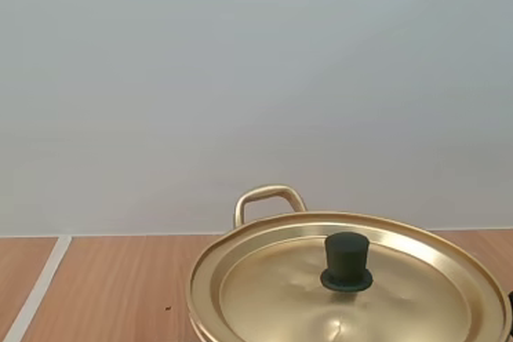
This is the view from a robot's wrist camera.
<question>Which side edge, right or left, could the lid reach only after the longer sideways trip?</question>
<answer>Left.</answer>
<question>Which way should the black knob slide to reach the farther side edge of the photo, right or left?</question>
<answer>Left.</answer>
